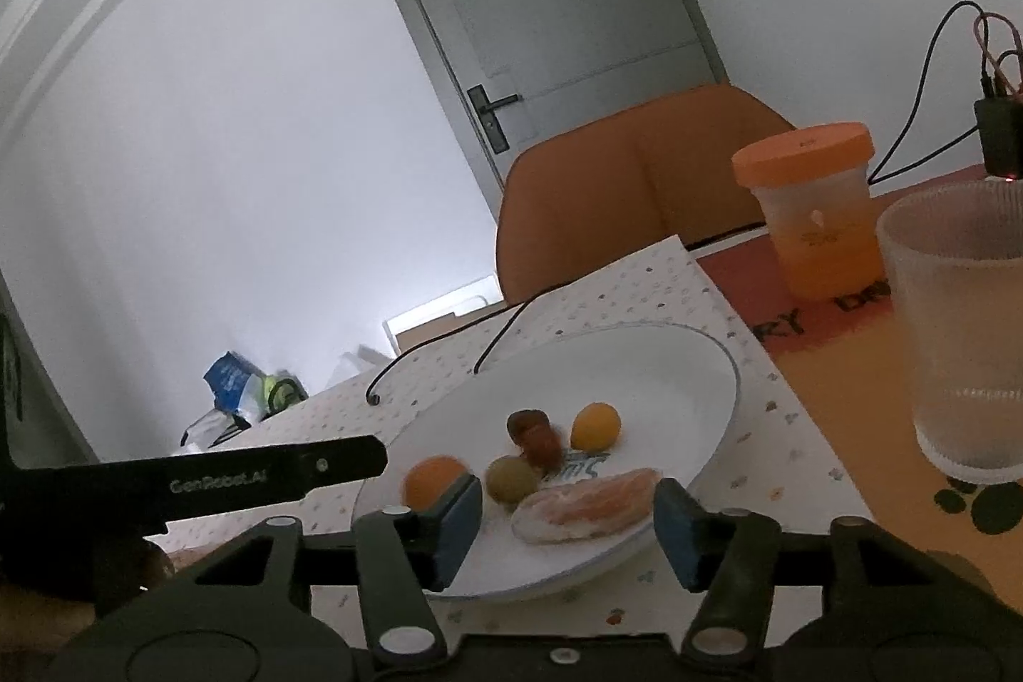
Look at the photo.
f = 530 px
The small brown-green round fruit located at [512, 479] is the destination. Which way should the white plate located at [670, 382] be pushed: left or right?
left

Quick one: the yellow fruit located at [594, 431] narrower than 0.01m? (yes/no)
no

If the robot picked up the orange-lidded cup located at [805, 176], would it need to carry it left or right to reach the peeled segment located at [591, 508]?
left

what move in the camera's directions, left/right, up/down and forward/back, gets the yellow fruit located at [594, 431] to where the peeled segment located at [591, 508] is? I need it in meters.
0.004m to the left, 0.025m down, 0.058m back

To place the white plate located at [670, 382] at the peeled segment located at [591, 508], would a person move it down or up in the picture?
down

